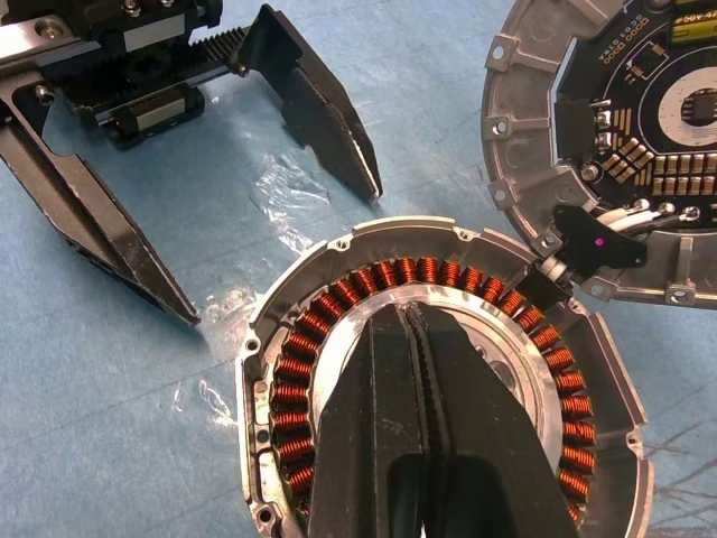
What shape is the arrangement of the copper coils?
A ring

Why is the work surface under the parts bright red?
The work surface isn't red; it is blue.

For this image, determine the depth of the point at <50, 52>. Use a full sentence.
The range from the camera to the point at <50, 52> is 4.4 inches.

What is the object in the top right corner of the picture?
It is a black circuit board set inside a grey metal housing.

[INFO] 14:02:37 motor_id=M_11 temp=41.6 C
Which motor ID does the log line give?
The log line gives the motor ID as M_11.

